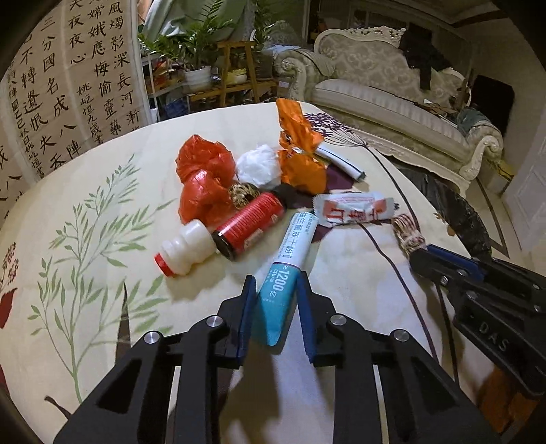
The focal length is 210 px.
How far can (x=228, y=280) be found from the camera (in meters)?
0.13

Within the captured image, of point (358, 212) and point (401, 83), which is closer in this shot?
point (358, 212)

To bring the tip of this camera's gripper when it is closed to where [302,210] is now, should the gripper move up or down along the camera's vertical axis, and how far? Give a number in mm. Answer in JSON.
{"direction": "up", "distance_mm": 51}

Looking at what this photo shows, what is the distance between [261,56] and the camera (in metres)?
0.91

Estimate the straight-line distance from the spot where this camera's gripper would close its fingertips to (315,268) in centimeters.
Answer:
3.0

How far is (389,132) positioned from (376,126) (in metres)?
0.10

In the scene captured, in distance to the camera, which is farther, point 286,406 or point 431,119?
point 431,119

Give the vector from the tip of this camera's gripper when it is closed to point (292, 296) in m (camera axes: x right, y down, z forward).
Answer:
(0.010, 0.004, -0.013)

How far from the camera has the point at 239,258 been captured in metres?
0.14

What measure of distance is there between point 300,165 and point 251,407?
0.556 ft

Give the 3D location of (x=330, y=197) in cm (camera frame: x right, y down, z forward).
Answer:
(4.4, -2.6, 16.4)

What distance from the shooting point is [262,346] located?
10.5 centimetres

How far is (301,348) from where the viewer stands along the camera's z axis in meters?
0.10

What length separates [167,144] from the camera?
0.25 meters

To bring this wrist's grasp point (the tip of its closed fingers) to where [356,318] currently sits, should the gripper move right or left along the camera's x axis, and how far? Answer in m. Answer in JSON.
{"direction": "right", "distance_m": 0.051}

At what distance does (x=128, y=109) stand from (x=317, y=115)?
86.7 centimetres

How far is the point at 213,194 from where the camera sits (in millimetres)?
145

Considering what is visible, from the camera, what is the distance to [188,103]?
1135 millimetres

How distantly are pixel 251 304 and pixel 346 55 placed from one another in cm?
219.6

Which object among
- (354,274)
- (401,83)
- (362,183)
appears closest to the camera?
(354,274)

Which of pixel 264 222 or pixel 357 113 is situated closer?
pixel 264 222

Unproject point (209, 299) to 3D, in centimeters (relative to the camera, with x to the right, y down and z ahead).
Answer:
(-4.1, 4.4, 12.1)

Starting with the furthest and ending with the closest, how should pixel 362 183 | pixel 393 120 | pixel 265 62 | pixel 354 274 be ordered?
1. pixel 393 120
2. pixel 265 62
3. pixel 362 183
4. pixel 354 274

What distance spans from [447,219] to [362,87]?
1.32m

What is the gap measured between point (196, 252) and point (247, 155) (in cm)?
8.9

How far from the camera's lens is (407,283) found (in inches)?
5.08

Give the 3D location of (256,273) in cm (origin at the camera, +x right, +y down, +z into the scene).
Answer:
(-1.2, 2.8, 13.4)
